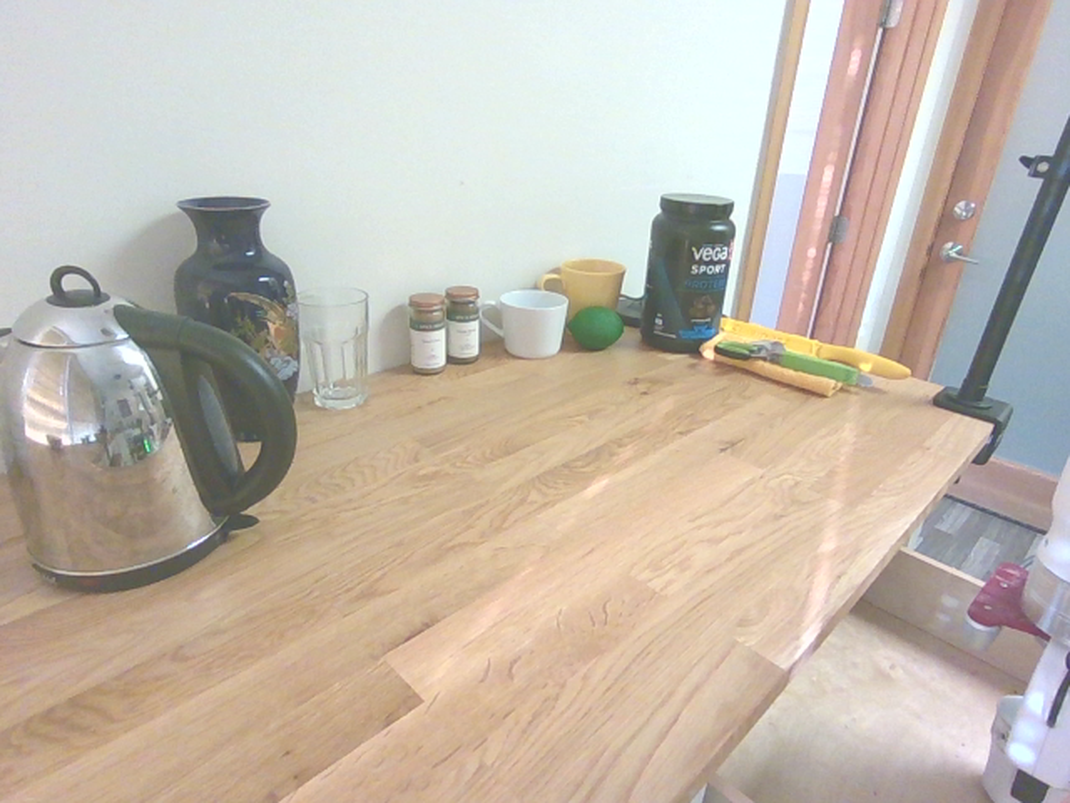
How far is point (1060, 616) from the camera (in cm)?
45.6
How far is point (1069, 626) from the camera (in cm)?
45.2
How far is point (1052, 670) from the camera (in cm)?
44.3
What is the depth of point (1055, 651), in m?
0.460
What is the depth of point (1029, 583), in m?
0.487
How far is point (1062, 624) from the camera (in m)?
0.456
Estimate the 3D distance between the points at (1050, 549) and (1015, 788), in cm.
22.4
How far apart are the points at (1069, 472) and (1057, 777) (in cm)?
20.2
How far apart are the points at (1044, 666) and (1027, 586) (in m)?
0.065
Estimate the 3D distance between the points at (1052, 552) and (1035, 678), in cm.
9.0
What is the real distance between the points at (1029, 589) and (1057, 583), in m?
0.029
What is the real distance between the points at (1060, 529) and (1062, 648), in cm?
8.5
